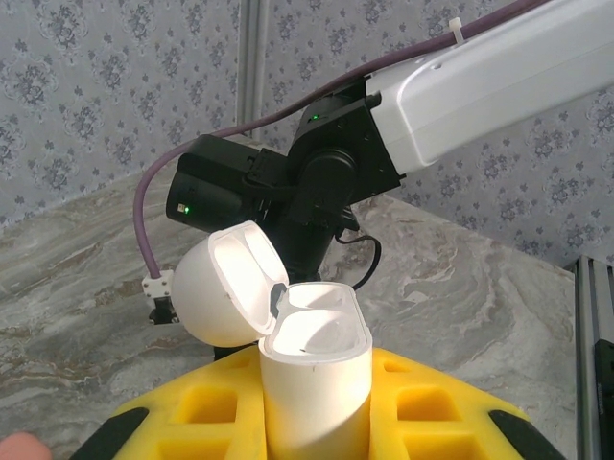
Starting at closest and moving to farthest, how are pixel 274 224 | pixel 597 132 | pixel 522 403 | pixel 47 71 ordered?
pixel 274 224, pixel 522 403, pixel 47 71, pixel 597 132

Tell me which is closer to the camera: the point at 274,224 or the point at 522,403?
the point at 274,224

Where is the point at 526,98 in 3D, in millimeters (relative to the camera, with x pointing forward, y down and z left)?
(203, -72, -120)

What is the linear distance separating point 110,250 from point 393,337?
0.378 meters

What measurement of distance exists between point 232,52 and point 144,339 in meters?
0.603

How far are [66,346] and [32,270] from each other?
131 millimetres

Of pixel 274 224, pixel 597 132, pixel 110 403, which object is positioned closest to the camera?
pixel 274 224

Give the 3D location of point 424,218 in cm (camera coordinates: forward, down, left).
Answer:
(67.3, -2.2, -21.4)

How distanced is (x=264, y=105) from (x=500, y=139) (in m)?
0.498

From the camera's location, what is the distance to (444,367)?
0.425 meters

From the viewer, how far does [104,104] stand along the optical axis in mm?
572

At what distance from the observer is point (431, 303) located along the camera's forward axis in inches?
19.86

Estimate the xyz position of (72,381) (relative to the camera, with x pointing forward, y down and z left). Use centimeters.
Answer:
(34.7, 14.1, 21.7)

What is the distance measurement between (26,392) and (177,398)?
0.369 metres

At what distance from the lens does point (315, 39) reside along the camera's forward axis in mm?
733

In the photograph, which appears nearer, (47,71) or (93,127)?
(47,71)

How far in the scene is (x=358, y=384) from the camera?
6.5 cm

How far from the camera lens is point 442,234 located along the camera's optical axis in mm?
642

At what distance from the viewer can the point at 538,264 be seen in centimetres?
61.2

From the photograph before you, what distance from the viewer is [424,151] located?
227 millimetres

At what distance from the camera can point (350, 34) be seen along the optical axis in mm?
696

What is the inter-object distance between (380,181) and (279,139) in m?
0.671

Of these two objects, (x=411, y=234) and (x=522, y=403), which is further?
(x=411, y=234)
